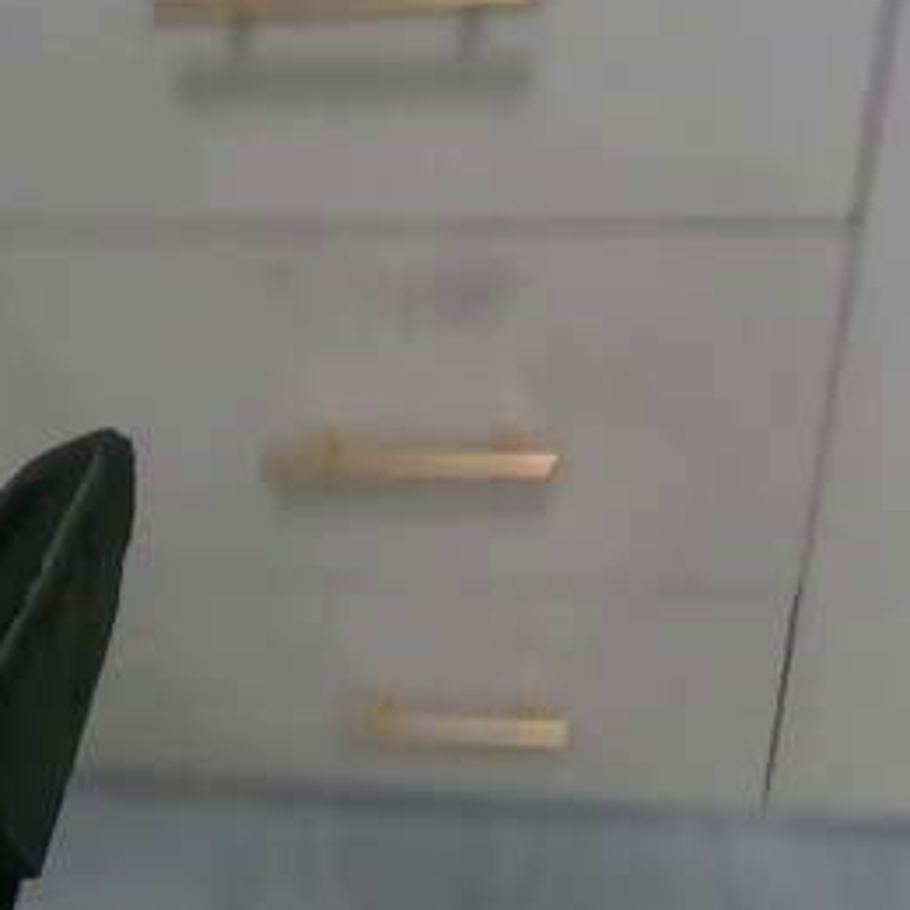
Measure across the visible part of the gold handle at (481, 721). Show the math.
True size ≈ 13.9 cm
Edge pixels: (362, 718), (565, 724)
Size in the image = √((565 - 362)² + (724 - 718)²) = 203 px
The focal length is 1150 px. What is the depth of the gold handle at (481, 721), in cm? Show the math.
Distance = focal length · true size / size in the image = 1150 · 13.9 / 203 = 78.7 cm
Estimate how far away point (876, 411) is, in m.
0.556
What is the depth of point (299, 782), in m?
0.858
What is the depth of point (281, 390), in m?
0.584
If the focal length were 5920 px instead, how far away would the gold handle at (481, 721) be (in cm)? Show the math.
Distance = focal length · true size / size in the image = 5920 · 13.9 / 203 = 405.4 cm
